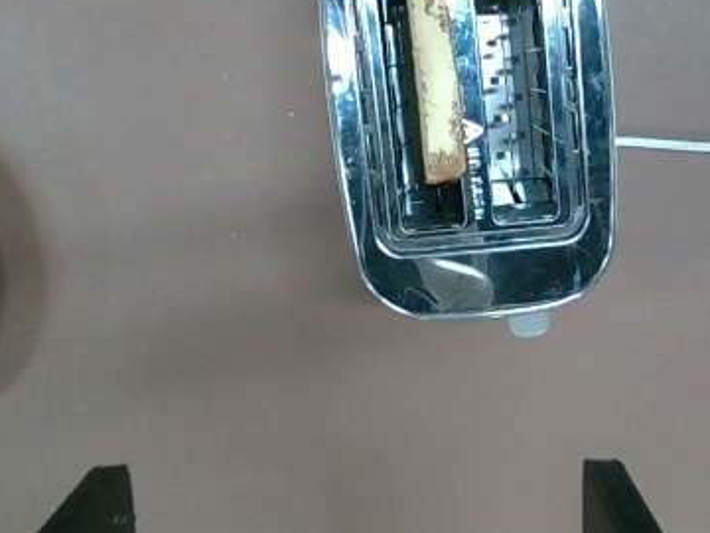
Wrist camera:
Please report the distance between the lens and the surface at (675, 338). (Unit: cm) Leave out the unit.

60.5

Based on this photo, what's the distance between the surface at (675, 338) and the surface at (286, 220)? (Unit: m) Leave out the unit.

0.328

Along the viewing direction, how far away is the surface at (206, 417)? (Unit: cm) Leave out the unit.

67.9

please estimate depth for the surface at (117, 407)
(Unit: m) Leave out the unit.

0.688

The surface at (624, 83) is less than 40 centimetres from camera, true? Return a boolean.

false

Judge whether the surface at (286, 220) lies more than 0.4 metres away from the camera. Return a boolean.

true

